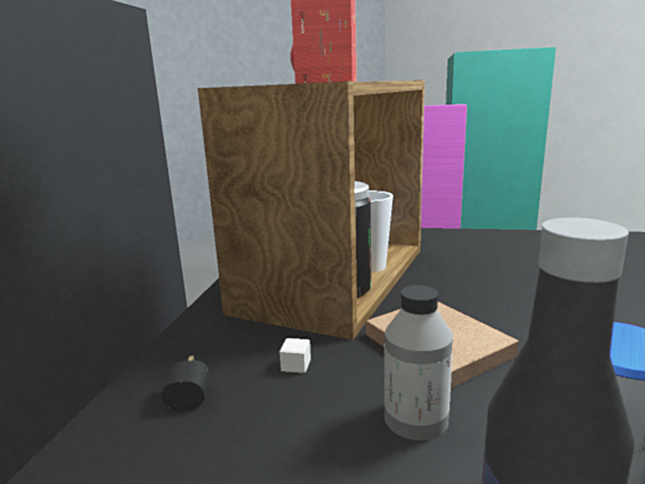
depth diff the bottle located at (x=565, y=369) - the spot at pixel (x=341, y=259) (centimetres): -35
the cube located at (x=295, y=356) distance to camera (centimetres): 50
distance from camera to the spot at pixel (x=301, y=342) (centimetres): 51
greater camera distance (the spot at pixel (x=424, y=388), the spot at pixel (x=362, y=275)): spot at pixel (x=362, y=275)
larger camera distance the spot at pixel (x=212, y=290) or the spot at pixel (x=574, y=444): spot at pixel (x=212, y=290)
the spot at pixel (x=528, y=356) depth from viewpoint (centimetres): 20
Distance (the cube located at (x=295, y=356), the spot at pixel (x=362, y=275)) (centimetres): 17
